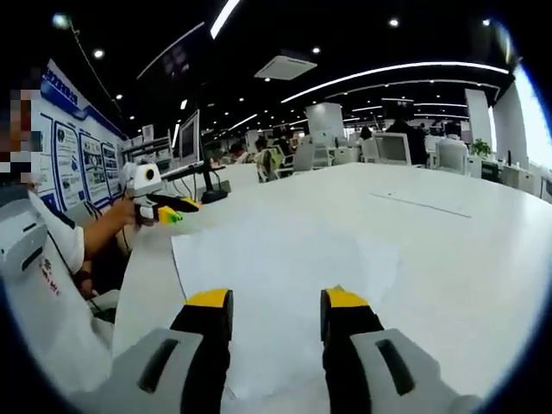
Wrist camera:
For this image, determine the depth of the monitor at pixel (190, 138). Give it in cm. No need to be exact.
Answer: Approx. 78 cm
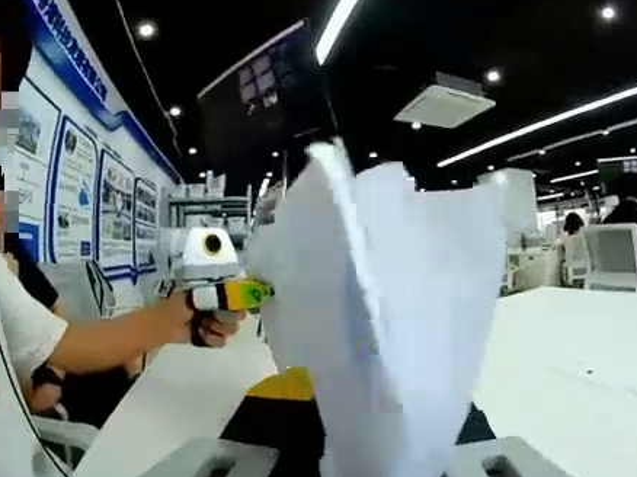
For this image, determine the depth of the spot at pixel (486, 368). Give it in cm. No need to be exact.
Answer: Approx. 38 cm
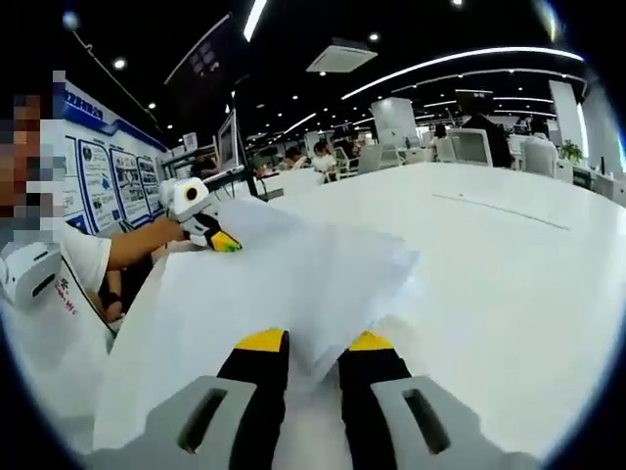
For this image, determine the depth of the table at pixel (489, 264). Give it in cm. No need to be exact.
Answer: Approx. 14 cm
